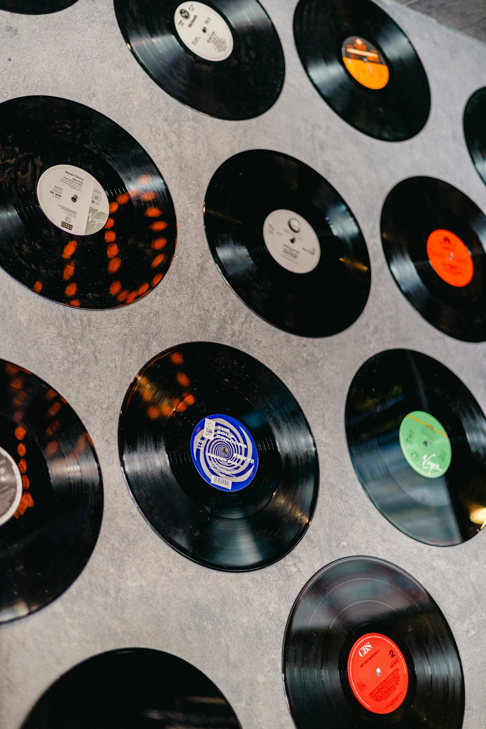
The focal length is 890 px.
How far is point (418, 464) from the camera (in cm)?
129.6
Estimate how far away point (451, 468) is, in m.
1.327
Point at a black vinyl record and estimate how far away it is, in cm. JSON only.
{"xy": [219, 455], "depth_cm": 110.2}
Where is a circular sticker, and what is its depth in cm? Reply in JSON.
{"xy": [224, 453], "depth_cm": 110.6}
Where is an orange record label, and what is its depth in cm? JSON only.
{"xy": [377, 673], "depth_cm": 111.6}
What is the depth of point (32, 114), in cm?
110.2
